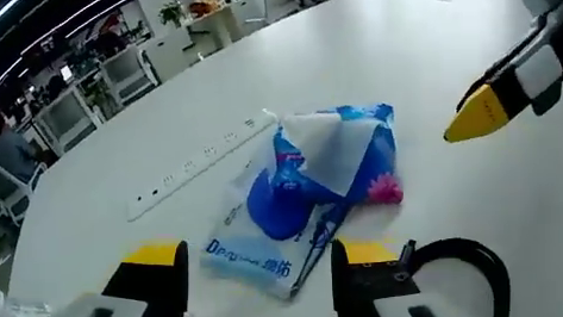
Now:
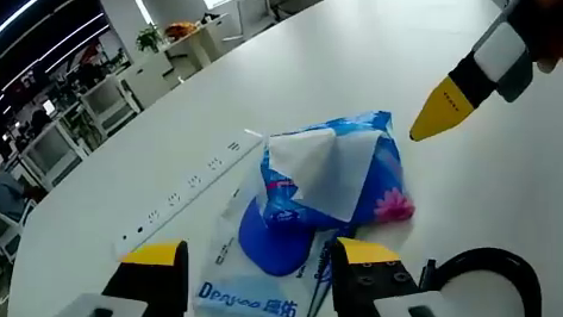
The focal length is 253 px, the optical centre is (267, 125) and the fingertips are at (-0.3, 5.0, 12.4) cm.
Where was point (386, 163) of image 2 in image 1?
[381, 149]
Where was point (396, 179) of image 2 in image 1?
[390, 164]
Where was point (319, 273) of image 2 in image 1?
[314, 239]
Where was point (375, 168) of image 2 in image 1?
[371, 152]
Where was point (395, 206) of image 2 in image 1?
[386, 189]
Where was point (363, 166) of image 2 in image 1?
[361, 149]
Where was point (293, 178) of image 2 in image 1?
[301, 151]
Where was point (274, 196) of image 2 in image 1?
[282, 167]
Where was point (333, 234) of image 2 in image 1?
[330, 208]
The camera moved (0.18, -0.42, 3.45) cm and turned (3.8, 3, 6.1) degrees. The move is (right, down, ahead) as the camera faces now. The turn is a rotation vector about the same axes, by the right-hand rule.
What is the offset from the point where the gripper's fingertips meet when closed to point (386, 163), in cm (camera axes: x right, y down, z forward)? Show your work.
Match in image 1: (381, 149)
Lens distortion: small
With the camera's turn undone = (381, 149) rotated by (-3.8, -3, -6.1) degrees = (369, 154)
Shift in x = 369 − 386 = -17 px
Pixels from centre = 369 − 267 = 102 px
Depth = (focal length × move right − pixels from centre × move ahead) ÷ shift = (253 × 0.18 − 102 × 3.45) ÷ (-17) = (45.54 − 351.9) ÷ (-17) = -306.36 ÷ (-17) = 18.0 cm
Right of the camera ≈ 9.3 cm
Down from the camera ≈ 3.0 cm
Offset = (right, down, depth) − fingertips = (9.3, 3.0, 18.0) − (-0.3, 5.0, 12.4) = (9.6, -2.0, 5.6) cm
Would closing now pinch that exact spot? no
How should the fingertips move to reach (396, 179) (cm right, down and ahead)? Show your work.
Match in image 1: (390, 164)
Lens distortion: too large to triangulate
Estimated depth ≈ 18.6 cm
Right of the camera ≈ 10.7 cm
Down from the camera ≈ 4.4 cm
Offset = (right, down, depth) − fingertips = (10.7, 4.4, 18.6) − (-0.3, 5.0, 12.4) = (11.0, -0.6, 6.2) cm
Would closing now pinch that exact spot? no
